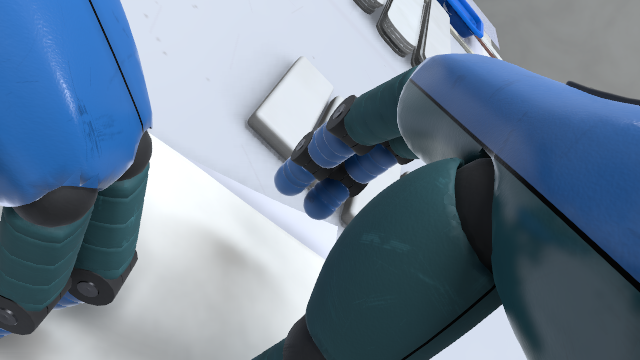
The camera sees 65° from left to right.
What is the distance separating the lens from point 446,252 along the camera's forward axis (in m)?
0.082

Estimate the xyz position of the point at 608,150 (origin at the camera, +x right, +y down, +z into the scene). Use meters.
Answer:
(0.038, -0.004, 0.067)

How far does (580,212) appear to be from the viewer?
6.4cm

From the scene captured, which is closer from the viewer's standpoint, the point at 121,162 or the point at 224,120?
the point at 121,162

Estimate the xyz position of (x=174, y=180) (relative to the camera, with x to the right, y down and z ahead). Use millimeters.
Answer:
(-68, 0, 234)

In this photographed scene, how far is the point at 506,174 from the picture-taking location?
7.8 centimetres

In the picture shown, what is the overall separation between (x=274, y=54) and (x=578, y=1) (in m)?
3.535

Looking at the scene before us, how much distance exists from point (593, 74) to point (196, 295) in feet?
12.848

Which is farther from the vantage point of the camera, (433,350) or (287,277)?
(287,277)

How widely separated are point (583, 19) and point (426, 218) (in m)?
3.859

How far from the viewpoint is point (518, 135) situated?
0.081m

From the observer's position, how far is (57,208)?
0.101m

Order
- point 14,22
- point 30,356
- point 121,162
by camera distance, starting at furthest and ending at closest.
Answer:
point 30,356
point 121,162
point 14,22

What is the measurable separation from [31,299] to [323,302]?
76 mm

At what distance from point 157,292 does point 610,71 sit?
155.45 inches

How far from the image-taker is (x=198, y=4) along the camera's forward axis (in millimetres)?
385

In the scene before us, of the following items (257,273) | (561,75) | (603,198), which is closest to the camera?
(603,198)

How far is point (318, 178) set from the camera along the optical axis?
0.196m

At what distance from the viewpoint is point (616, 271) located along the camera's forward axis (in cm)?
5.7

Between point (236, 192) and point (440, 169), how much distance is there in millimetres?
207

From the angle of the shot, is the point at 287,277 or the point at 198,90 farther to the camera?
the point at 198,90

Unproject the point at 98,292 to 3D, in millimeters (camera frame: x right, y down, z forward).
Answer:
(-66, 33, 148)

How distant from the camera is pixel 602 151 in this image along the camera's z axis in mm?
67
